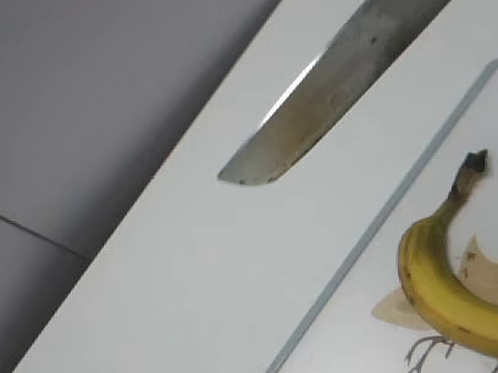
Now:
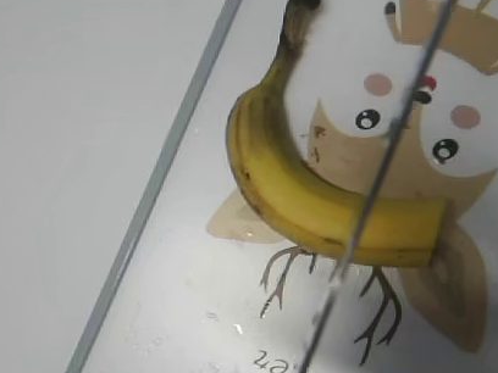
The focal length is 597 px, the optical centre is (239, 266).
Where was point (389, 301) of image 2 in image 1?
out of view
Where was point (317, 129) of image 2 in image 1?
[469, 254]
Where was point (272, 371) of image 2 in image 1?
out of view
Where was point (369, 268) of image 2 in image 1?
[493, 361]
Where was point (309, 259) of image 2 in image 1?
[447, 347]
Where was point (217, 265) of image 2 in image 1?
[375, 339]
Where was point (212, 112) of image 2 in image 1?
[392, 232]
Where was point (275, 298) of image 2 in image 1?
[414, 371]
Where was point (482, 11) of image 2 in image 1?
out of view
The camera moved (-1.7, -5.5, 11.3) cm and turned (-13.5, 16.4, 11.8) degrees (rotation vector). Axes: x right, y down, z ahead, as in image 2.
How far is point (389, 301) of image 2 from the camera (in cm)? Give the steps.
Same point in image 1: out of view, so can't triangulate
Depth ≈ 28.5 cm
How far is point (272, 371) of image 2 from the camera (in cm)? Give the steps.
Same point in image 1: out of view, so can't triangulate
Depth ≈ 29.7 cm
